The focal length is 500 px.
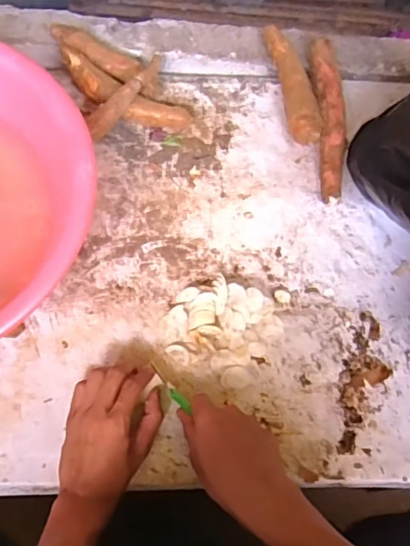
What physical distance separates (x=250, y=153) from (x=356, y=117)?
171 mm

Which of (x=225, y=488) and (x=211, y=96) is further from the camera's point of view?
(x=211, y=96)

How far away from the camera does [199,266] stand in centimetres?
61.1

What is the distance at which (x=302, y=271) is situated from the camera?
624mm

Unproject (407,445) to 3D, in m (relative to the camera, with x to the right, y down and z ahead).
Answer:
(0.216, 0.185, 0.549)

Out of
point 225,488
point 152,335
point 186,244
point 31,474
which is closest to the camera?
point 225,488

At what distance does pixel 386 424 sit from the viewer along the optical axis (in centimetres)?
55.5

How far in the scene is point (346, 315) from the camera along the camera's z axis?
0.600m

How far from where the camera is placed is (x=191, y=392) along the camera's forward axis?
0.543 m

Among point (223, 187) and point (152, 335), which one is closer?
point (152, 335)

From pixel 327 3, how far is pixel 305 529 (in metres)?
1.600

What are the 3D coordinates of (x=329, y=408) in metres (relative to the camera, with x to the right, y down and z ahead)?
(0.135, 0.148, 0.554)

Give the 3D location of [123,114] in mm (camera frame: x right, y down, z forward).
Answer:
(-105, -204, 646)

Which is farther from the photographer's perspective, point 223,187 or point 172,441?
point 223,187

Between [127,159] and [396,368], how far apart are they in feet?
1.367

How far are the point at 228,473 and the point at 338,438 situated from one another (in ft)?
0.558

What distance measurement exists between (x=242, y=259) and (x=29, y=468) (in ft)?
1.093

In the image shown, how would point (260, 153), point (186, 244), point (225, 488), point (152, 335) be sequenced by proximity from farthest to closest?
point (260, 153) → point (186, 244) → point (152, 335) → point (225, 488)

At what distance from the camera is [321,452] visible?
21.12 inches

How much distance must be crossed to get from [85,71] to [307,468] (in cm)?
55.7

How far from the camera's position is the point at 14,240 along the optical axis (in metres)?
0.572

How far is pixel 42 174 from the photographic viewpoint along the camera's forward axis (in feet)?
1.916

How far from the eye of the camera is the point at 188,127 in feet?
2.277
